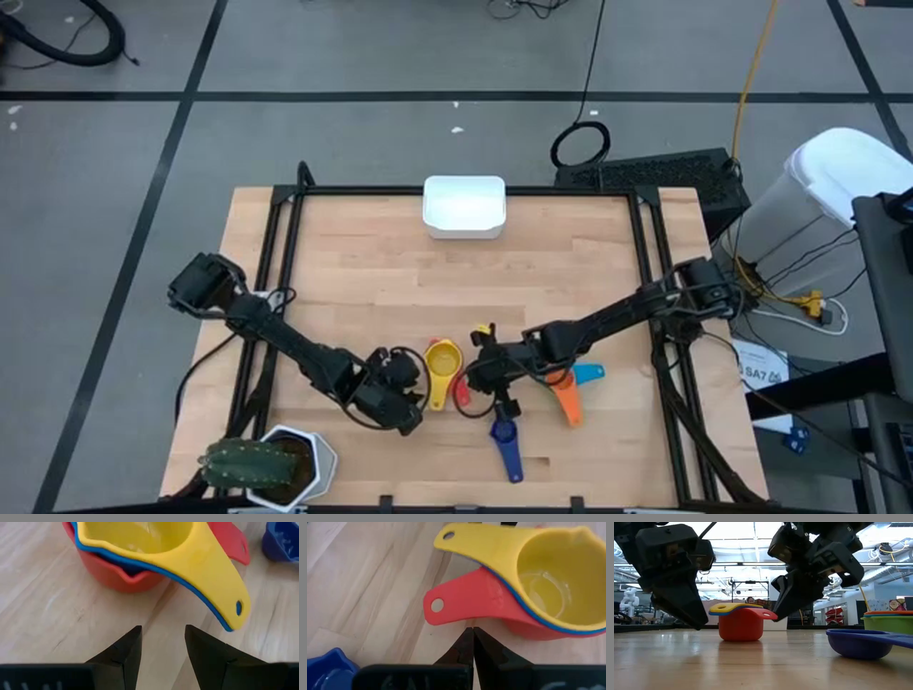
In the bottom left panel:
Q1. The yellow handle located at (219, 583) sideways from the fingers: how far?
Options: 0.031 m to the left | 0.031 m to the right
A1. 0.031 m to the right

